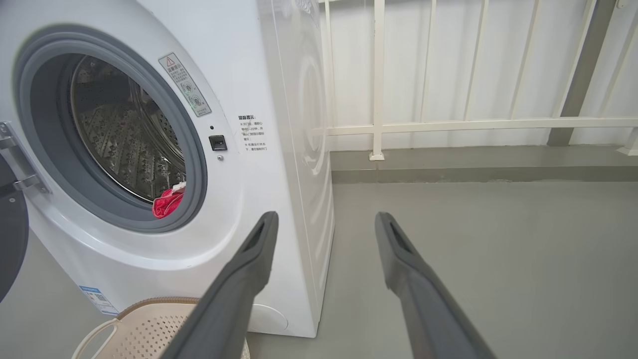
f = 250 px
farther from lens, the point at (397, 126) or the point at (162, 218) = The point at (397, 126).
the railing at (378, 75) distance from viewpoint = 43.0 inches.
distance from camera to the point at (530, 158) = 45.3 inches.
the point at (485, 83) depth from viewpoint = 43.5 inches.
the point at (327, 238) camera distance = 29.0 inches.
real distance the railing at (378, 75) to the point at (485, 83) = 19.8 inches.
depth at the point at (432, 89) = 45.9 inches.
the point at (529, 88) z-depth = 42.7 inches.
